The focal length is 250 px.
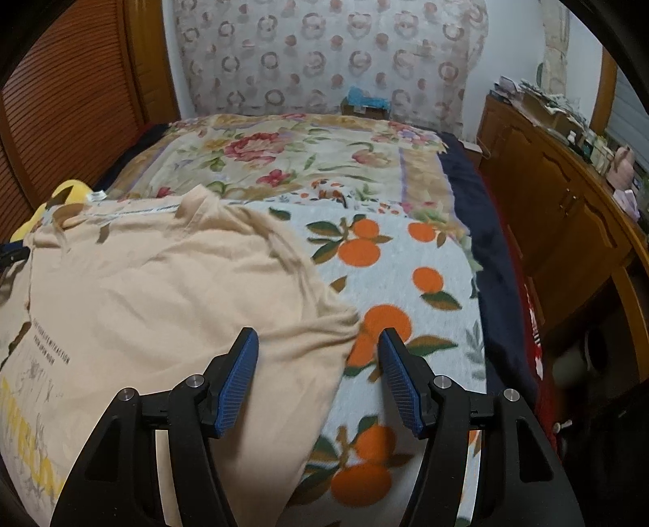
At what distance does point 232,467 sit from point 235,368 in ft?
0.175

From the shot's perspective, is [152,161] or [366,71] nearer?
[152,161]

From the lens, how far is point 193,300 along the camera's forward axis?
0.452 ft

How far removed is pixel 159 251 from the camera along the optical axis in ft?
0.538

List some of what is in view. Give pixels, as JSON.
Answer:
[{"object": "wooden cabinet", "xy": [568, 211]}]

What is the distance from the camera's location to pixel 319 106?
1.565 m

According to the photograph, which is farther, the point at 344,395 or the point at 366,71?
the point at 366,71

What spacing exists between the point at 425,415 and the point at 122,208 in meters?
0.308

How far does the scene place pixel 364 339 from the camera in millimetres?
124

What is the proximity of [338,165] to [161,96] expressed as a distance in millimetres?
1743

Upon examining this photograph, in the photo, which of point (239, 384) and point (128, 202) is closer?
point (239, 384)

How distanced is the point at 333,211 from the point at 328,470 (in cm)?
16.6

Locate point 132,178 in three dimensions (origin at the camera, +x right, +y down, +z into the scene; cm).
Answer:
(-70.4, -34.3, 71.2)

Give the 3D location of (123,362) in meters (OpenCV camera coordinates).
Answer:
(-0.119, 0.057, 0.110)

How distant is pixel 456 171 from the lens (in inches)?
29.69

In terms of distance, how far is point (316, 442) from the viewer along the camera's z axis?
0.305 ft

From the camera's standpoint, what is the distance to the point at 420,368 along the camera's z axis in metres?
0.085

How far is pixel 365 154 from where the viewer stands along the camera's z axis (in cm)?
80.9
